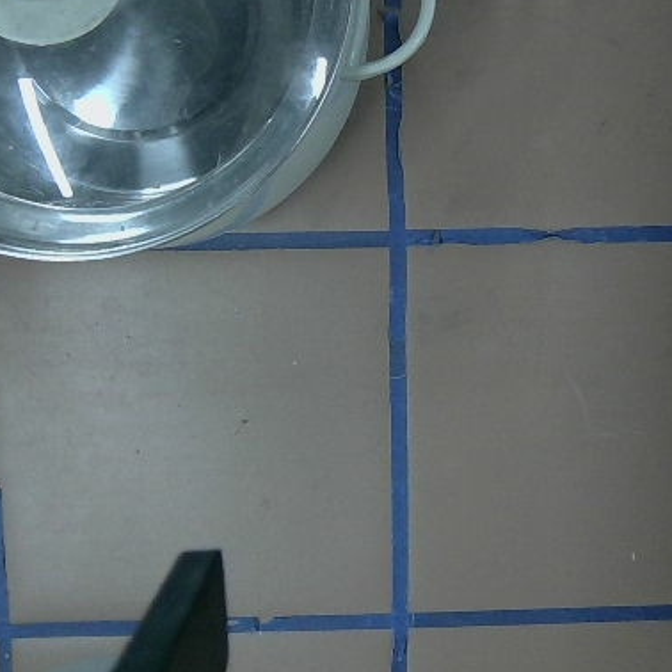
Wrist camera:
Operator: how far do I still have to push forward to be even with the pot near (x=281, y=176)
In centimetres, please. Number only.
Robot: 23.2
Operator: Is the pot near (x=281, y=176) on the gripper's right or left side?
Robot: left
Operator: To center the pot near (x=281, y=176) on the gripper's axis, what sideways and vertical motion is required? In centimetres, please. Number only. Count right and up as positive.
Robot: -7.2, 7.8
